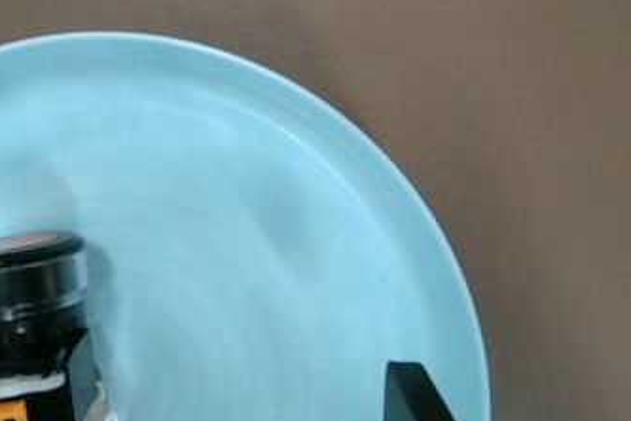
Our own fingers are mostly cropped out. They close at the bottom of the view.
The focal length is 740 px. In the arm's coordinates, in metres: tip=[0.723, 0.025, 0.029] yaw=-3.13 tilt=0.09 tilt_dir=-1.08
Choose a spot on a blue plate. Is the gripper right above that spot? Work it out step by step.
Blue plate: at (270, 258)
Where the gripper would land: (180, 358)
Offset right in the image: about 0.024 m
Offset up in the image: about 0.027 m
Image right, in the arm's axes = (cos(yaw), sin(yaw)) = (cos(-3.13), sin(-3.13)) = (-1.000, -0.012)
Image up, in the arm's axes = (-sin(yaw), cos(yaw)) = (0.012, -1.000)
Move = offset right * image right + offset up * image up = 0.024 * (-1.000, -0.012) + 0.027 * (0.012, -1.000) = (-0.024, -0.027) m
Goal = tip + move = (0.723, 0.025) + (-0.024, -0.027) = (0.699, -0.002) m
Distance to move = sqrt((-0.024)^2 + (-0.027)^2) = 0.036 m
Lined up (within 0.02 m)? 0.036 >= 0.02, so no
